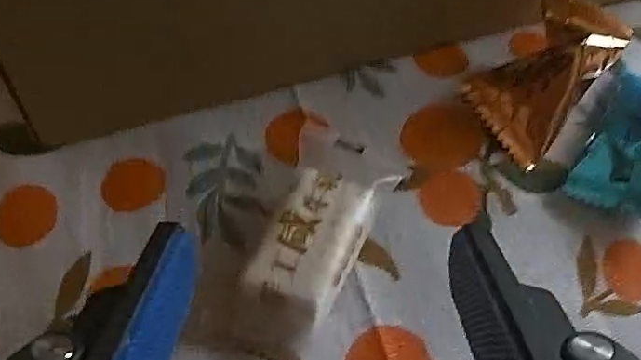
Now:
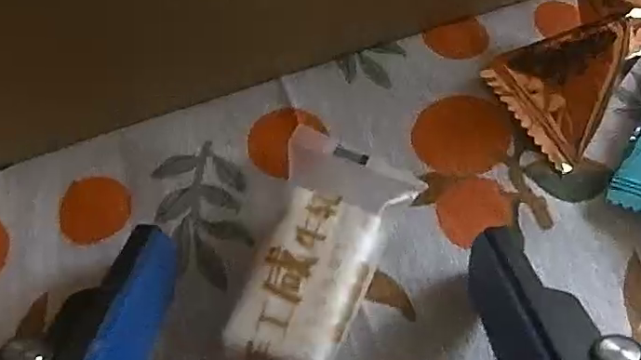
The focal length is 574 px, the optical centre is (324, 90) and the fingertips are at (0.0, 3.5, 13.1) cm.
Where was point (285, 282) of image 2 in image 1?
[295, 237]
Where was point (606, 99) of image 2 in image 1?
[565, 110]
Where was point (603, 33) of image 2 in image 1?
[563, 55]
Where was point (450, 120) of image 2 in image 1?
[433, 124]
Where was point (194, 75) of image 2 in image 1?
[223, 79]
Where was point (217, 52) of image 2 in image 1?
[243, 60]
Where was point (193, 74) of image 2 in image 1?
[222, 78]
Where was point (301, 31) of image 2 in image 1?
[311, 50]
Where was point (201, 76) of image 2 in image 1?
[228, 80]
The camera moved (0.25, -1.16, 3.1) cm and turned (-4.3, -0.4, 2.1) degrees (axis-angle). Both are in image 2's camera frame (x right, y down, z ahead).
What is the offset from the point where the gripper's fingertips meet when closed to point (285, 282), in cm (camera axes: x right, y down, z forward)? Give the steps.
Match in image 1: (295, 237)
Lens distortion: small
With the camera's turn undone = (295, 237) rotated by (4.3, 0.4, -2.1) degrees = (304, 193)
Shift in y = 193 - 282 = -89 px
Pixels from centre = 193 - 90 = 103 px
Depth = (focal length * move down - pixels from centre * move ahead) / shift = (574 * (-1.16) - 103 * 3.1) / (-89) = (-665.84 - 319.3) / (-89) = -985.14 / (-89) = 11.1 cm
Right of the camera ~ -0.8 cm
Down from the camera ~ 3.9 cm
From the fingertips = (right, down, depth) - fingertips = (-0.8, 3.9, 11.1) - (0.0, 3.5, 13.1) = (-0.8, 0.4, -2.0) cm
Is that point where the fingertips would close? yes
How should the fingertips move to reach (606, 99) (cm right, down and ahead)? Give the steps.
Match in image 1: (565, 110)
Lens distortion: significant, but it mostly cancels in the depth
With the camera's turn undone = (565, 110) rotated by (4.3, 0.4, -2.1) degrees = (570, 58)
Shift in y = 58 - 99 = -41 px
Pixels from centre = 58 - 90 = -32 px
Depth = (focal length * move down - pixels from centre * move ahead) / shift = (574 * (-1.16) - (-32) * 3.1) / (-41) = (-665.84 - (-99.2)) / (-41) = -566.64 / (-41) = 13.8 cm
Right of the camera ~ 7.4 cm
Down from the camera ~ 0.2 cm
From the fingertips = (right, down, depth) - fingertips = (7.4, 0.2, 13.8) - (0.0, 3.5, 13.1) = (7.4, -3.3, 0.7) cm
Is that point where the fingertips would close? no
